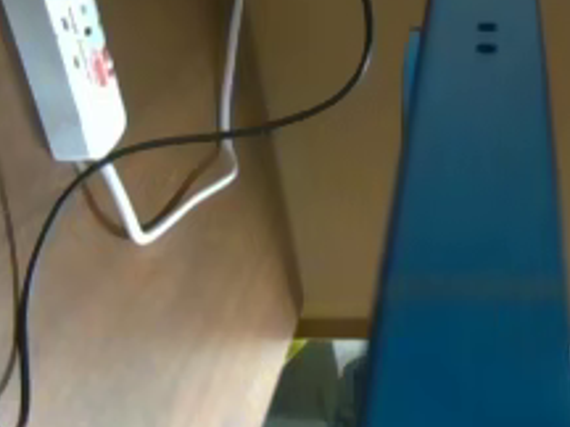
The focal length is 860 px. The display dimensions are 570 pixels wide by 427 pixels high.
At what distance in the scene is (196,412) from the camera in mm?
745

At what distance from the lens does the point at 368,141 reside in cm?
94.2

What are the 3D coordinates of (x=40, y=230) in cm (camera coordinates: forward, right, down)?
(54.1, -13.5, 1.0)

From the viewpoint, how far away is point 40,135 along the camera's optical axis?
1.792 feet

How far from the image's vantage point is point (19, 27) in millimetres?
521

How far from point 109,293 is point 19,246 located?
10.5 cm

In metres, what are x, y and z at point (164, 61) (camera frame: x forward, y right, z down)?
(0.714, -0.088, -0.119)

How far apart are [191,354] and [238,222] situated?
16.8cm

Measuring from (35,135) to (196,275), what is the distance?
24.9 cm

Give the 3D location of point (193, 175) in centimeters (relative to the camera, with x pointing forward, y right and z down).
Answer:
(76.1, -7.1, -3.2)

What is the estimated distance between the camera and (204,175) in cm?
78.0

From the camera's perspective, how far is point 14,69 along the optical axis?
52.4cm

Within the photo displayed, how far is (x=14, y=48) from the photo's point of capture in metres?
0.525

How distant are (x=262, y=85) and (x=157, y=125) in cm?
26.5

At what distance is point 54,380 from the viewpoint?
0.544 m

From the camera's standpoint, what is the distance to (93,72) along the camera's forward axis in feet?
1.832

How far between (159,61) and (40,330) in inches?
9.96

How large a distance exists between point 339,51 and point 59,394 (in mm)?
487
